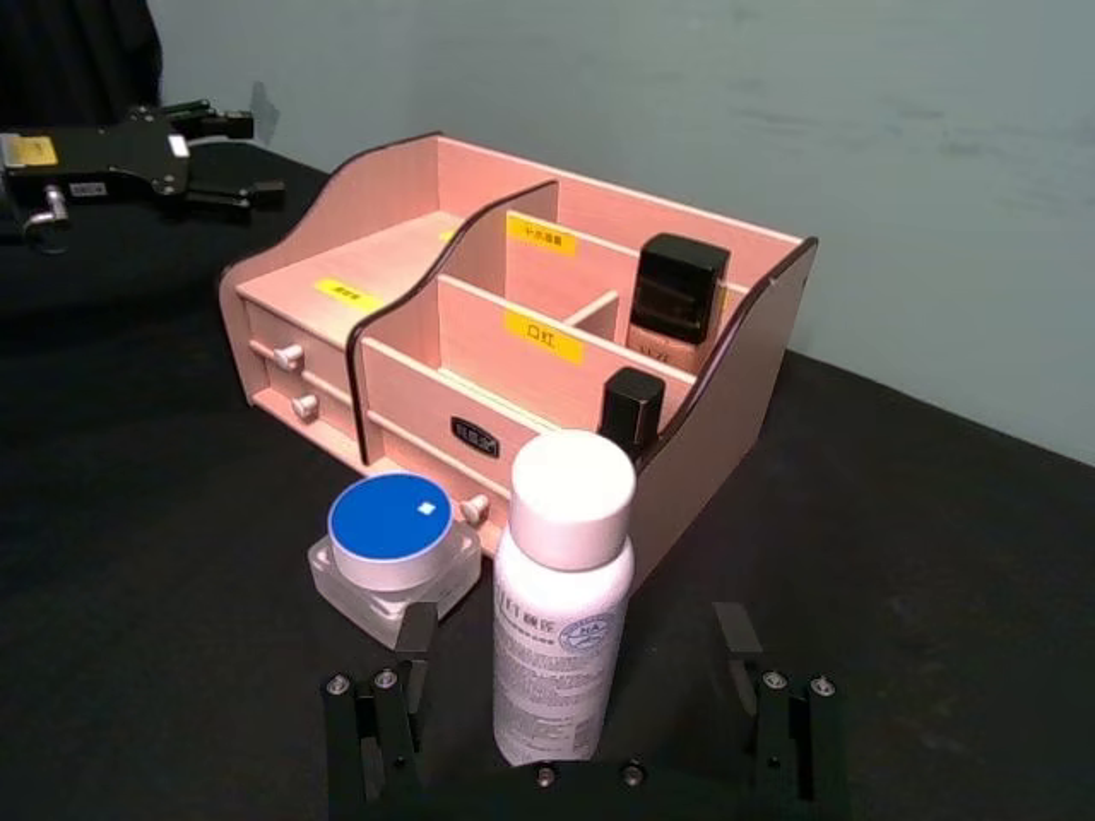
**Identify whichever of the black cap at [681, 269] and the white bottle lies farther from the camera. Format: JSON**
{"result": "black cap"}

**From this photo, how wide is the black cap at [681, 269] (cm)? Format: JSON**
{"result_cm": 3.6}

